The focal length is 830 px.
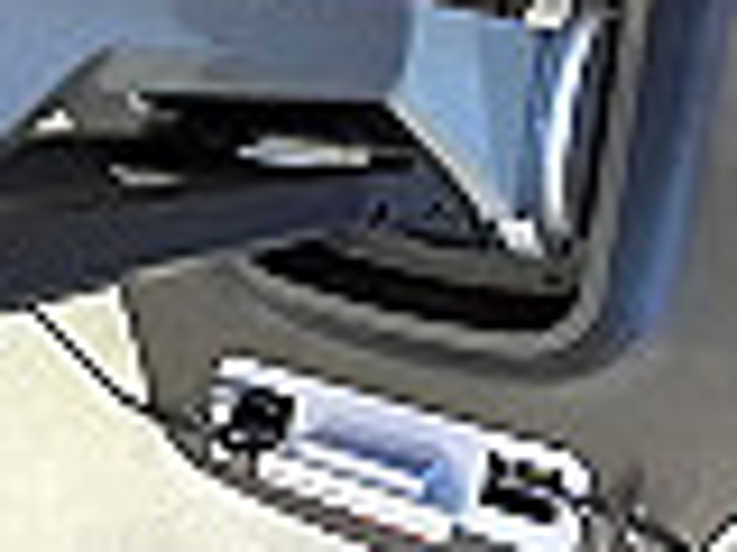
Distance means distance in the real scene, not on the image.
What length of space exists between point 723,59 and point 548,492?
215mm

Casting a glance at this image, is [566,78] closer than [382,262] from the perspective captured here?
Yes

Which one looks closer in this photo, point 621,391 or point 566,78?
point 566,78

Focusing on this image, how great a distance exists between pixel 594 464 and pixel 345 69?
0.24 meters

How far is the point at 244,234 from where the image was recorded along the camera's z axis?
222mm

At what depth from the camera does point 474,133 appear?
0.930 ft

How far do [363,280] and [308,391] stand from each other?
7.1 centimetres

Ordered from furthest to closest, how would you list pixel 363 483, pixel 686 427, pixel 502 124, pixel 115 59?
pixel 363 483
pixel 686 427
pixel 502 124
pixel 115 59

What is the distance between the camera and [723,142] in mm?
344

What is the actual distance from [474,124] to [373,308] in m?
0.16

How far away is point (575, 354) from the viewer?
0.38m

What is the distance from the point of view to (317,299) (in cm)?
43.7

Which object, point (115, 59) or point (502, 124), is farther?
point (502, 124)

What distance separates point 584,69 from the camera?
31.1 centimetres

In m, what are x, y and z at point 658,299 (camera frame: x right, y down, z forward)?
(0.129, 0.010, 0.358)

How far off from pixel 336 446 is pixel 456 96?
0.24 meters

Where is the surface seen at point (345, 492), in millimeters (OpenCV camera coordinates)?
(-10, 109, 430)

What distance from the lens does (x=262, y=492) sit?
0.51 metres

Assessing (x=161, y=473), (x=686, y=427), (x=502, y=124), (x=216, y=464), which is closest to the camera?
(x=502, y=124)

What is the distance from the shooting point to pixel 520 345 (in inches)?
14.42

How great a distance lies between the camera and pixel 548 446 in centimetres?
39.7

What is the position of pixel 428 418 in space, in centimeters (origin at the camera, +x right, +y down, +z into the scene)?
(3.2, 7.3, 43.3)

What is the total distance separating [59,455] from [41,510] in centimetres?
8.9
